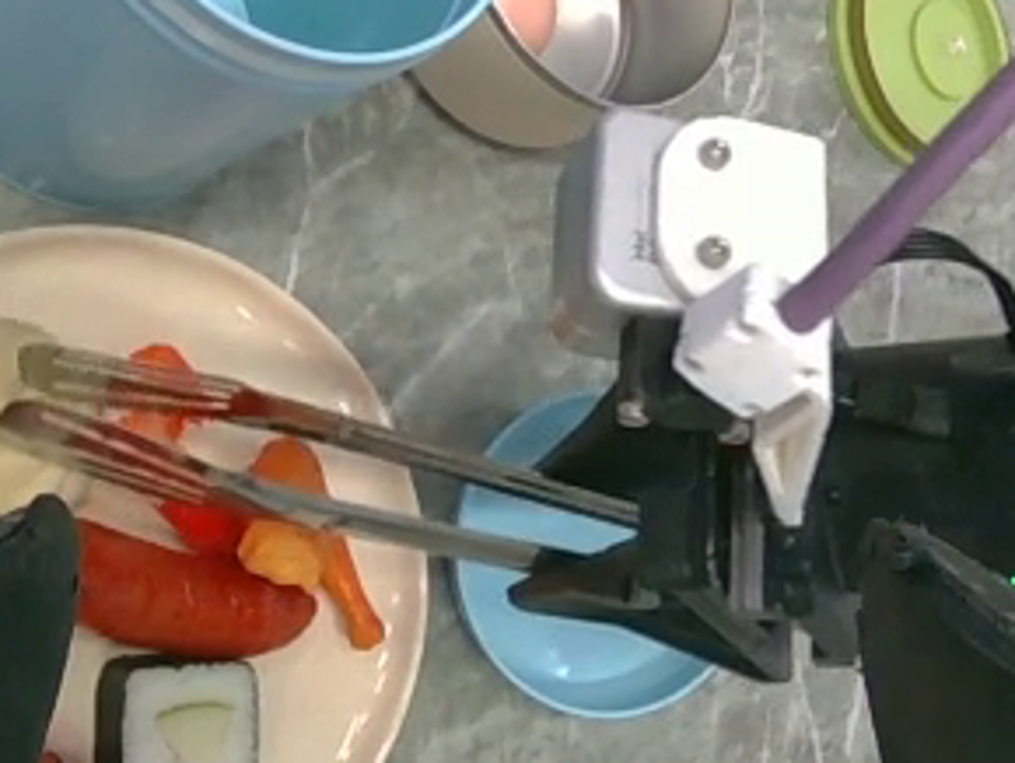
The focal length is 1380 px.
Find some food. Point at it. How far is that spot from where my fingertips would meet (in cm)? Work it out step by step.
Where the fingertips would meet: at (462, 546), depth ≈ 14.9 cm
Food: at (176, 726), depth ≈ 38.2 cm
Ahead = object depth − fingertip depth = 38.2 − 14.9 = 23.3 cm
Right of the fingertips ≈ -8.9 cm
Down from the fingertips ≈ 7.8 cm
Straight-line distance = √(ahead² + right² + down²) = √(23.3² + (-8.9)² + 7.8²) = 26.1 cm
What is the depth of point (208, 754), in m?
0.385
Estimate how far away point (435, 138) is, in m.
0.489
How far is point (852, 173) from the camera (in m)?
0.615
